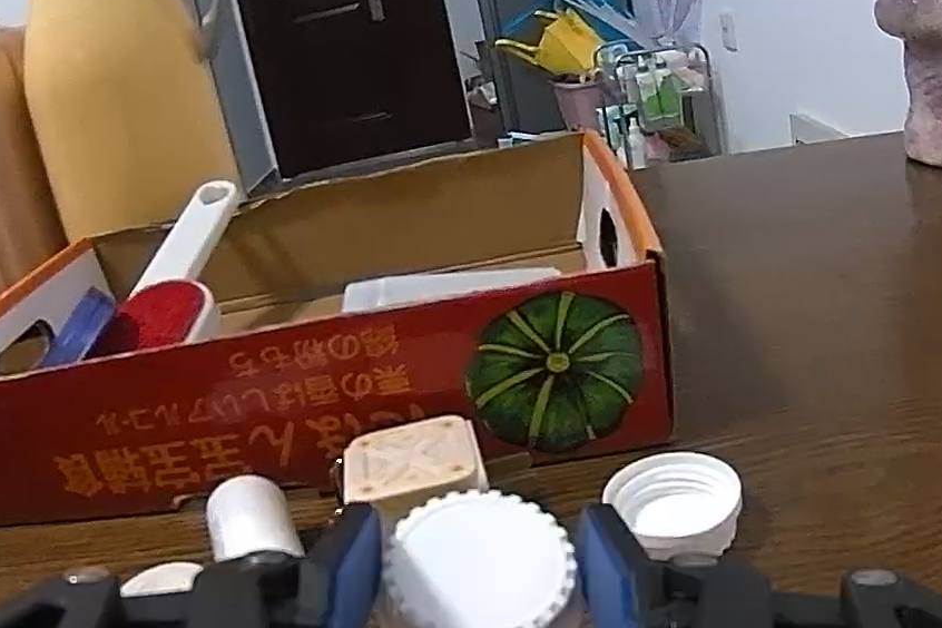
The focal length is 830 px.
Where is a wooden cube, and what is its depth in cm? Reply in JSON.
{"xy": [412, 465], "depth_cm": 24.7}
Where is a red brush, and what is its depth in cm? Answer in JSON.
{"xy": [167, 321], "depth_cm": 36.9}
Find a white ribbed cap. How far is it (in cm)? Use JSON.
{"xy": [484, 582], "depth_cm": 12.9}
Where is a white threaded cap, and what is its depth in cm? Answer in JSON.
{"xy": [674, 499], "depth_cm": 23.4}
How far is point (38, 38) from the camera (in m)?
0.491
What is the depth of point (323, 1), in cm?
438.4
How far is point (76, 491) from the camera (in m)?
0.301
